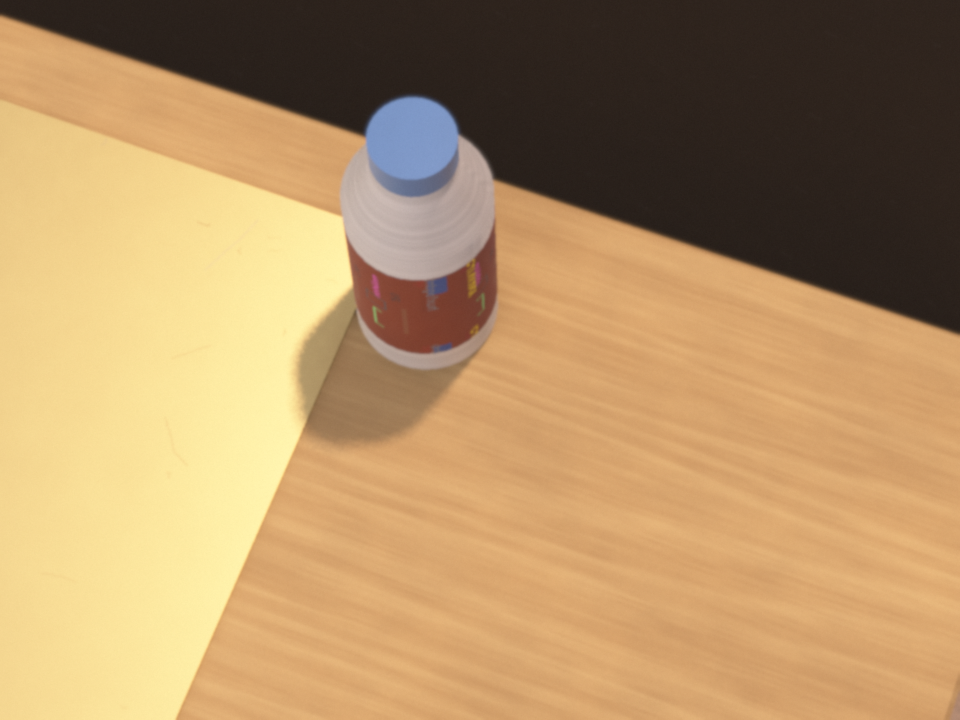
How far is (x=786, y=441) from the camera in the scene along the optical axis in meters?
0.993

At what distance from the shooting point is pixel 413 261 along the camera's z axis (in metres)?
0.918

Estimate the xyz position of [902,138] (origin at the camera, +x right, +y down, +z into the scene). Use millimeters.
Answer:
(253, -133, 1643)

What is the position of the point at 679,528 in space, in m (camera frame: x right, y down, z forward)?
(0.072, 0.060, 0.982)

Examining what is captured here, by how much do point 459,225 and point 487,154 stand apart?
967 mm

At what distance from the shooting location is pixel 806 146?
1.696 metres

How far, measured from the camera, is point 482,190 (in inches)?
36.22

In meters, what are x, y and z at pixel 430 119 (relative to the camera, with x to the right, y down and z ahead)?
(-0.016, -0.078, 0.893)

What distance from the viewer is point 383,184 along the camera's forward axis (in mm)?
896

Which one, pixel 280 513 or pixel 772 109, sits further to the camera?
pixel 772 109

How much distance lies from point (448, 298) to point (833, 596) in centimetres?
17.3

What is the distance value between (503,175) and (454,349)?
2.993 ft

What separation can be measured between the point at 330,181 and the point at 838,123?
0.680 m

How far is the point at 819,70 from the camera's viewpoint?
160.7 cm

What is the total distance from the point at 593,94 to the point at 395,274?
32.59 inches

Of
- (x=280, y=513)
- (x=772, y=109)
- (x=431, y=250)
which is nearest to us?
(x=431, y=250)

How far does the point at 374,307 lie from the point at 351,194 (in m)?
0.061

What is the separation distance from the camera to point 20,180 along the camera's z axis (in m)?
1.038

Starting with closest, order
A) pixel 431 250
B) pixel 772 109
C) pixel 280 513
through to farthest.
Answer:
pixel 431 250 → pixel 280 513 → pixel 772 109

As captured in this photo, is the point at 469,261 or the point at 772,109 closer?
the point at 469,261

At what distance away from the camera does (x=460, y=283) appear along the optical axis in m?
0.943

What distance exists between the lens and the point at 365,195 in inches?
35.86

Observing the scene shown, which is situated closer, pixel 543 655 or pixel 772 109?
pixel 543 655
